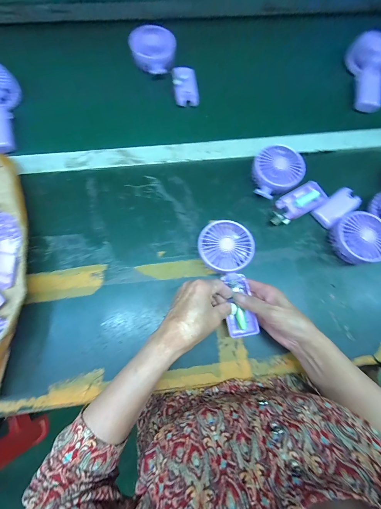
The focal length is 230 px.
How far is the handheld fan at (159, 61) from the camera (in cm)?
46.7
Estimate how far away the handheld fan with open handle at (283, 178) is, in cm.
41.5
